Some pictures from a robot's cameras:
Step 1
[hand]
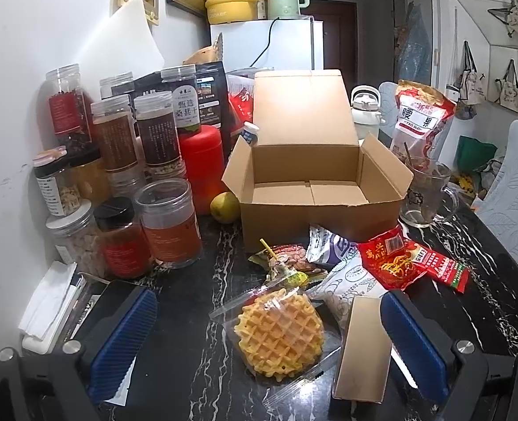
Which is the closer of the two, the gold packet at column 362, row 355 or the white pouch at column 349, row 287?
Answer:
The gold packet
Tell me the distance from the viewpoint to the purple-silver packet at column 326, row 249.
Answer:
32.5 cm
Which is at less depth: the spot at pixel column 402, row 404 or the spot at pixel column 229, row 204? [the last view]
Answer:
The spot at pixel column 402, row 404
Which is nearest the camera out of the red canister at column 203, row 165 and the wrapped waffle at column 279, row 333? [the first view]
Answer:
The wrapped waffle
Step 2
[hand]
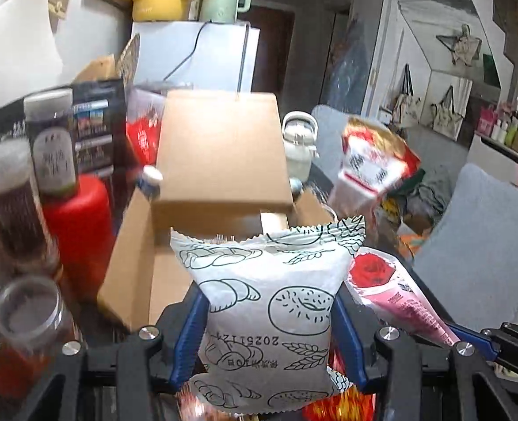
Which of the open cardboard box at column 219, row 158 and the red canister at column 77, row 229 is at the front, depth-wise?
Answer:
The red canister
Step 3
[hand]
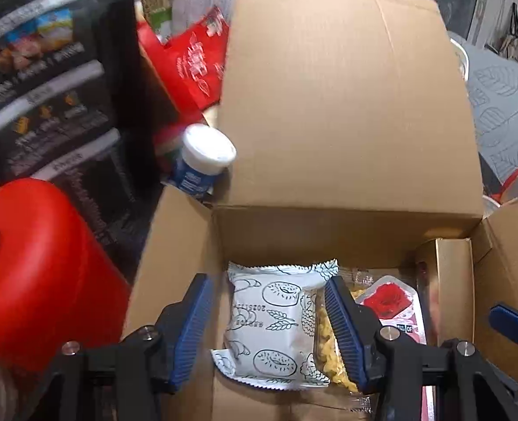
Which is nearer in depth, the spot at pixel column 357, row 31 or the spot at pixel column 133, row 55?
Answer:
The spot at pixel column 133, row 55
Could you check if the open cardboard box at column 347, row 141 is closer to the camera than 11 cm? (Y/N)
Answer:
N
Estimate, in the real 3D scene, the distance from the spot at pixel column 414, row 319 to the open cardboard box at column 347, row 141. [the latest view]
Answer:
14.8 cm
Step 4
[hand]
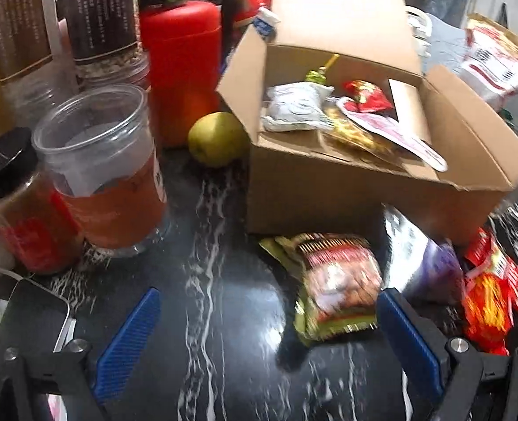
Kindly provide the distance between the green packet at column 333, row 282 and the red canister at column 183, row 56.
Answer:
22.0 cm
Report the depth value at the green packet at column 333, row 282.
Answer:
14.7 cm
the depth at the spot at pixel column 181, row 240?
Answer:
21.4 cm
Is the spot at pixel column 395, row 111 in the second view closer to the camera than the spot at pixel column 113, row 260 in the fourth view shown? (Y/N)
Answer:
N
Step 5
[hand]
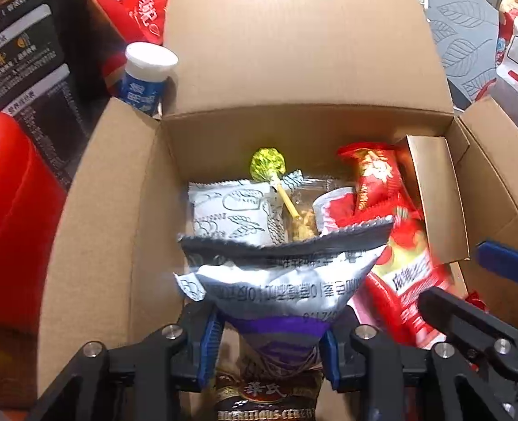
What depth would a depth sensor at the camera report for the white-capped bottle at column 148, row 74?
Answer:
13.5 cm
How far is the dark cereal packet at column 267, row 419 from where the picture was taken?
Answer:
10.3 cm
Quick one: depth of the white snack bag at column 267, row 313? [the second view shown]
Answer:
9.6 cm
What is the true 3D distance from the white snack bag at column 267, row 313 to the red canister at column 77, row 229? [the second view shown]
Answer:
26.5 cm
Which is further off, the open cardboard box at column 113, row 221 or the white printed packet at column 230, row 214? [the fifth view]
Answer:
The white printed packet
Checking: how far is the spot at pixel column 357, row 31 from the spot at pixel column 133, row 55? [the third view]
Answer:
18.5 cm
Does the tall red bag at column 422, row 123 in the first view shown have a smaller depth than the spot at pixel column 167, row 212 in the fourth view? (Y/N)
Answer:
N
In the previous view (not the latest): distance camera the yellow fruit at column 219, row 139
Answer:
23.7 cm
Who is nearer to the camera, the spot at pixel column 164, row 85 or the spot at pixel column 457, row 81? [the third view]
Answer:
The spot at pixel column 164, row 85
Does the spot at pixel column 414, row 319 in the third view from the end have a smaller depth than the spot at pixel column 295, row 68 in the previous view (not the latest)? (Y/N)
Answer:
Y
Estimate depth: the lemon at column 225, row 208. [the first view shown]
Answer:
44.9 cm
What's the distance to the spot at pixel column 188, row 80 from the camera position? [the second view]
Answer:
94.3 cm
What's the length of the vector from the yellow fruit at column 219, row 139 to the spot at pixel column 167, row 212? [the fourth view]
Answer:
8.0 cm
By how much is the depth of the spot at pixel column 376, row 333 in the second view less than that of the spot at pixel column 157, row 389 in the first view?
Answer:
14.9 cm
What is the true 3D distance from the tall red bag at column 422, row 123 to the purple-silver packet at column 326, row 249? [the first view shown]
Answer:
40.3 cm
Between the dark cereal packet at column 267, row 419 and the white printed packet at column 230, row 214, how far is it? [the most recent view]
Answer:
11.9 cm
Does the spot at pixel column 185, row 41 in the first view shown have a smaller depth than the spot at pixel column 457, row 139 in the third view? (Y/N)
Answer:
N
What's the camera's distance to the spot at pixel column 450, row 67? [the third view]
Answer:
18.8 cm
